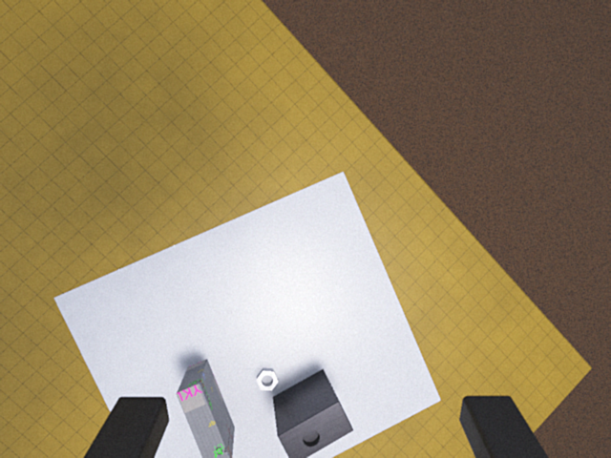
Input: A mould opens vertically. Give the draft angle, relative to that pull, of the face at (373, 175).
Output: 90°
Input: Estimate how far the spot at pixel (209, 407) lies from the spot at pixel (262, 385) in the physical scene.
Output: 7.1 centimeters
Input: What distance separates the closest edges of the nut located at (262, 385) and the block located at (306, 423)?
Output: 1.1 centimeters
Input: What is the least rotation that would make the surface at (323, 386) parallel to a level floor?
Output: 90°
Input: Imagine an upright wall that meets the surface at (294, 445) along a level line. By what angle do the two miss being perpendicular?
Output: 0°
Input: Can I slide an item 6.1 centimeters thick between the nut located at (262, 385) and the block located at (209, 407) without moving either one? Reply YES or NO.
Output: NO
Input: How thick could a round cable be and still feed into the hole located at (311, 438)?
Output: 1.5 centimeters
